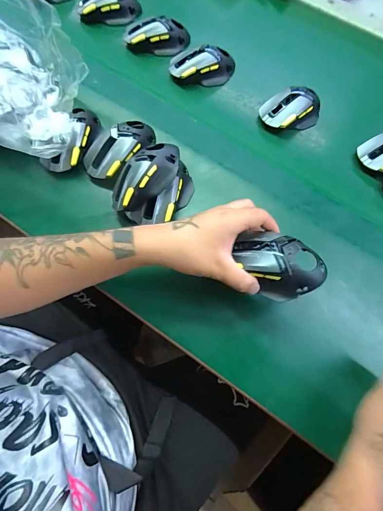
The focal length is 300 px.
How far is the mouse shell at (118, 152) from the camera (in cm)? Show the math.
Opposite edges: (89, 176), (145, 123)
Actual size ≈ 11.8 cm
Apparent size = √((145 − 89)² + (176 − 123)²) = 77 px
Depth = focal length × actual size / apparent size = 300 × 11.8 / 77 = 46.0 cm
